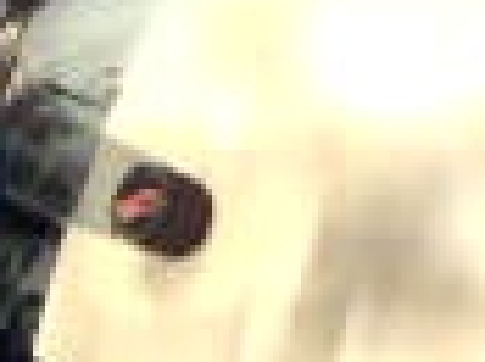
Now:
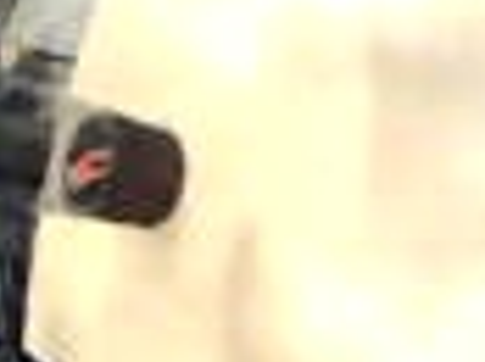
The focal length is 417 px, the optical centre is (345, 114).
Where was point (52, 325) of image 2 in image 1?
[68, 333]
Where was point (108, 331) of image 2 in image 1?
[124, 347]
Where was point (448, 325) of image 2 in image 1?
[413, 349]
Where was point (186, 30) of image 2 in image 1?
[220, 103]
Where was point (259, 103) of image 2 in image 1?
[280, 172]
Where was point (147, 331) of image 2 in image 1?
[163, 348]
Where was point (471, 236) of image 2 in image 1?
[433, 285]
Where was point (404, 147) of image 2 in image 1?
[390, 217]
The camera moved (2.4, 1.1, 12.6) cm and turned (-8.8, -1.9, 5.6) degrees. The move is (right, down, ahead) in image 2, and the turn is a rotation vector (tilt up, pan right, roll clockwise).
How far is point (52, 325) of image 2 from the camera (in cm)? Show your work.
Match in image 1: (68, 333)
Lens distortion: too large to triangulate
Depth by eye ≈ 50.1 cm
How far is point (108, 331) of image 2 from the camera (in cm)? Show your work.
Match in image 1: (124, 347)
Lens distortion: too large to triangulate
Depth by eye ≈ 43.9 cm
